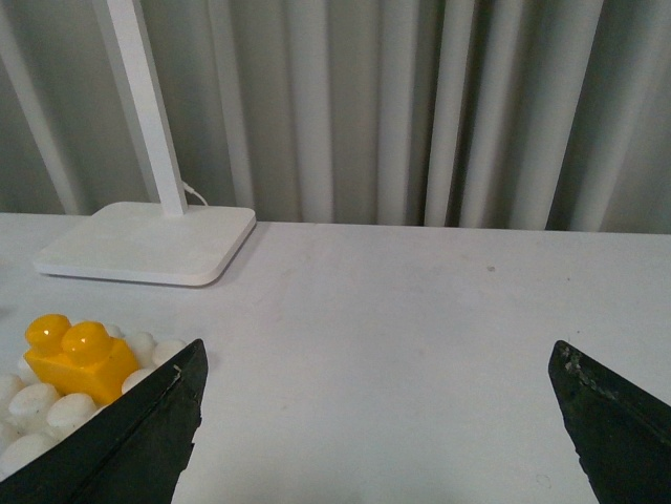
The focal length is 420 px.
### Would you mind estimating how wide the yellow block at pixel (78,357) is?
67 mm

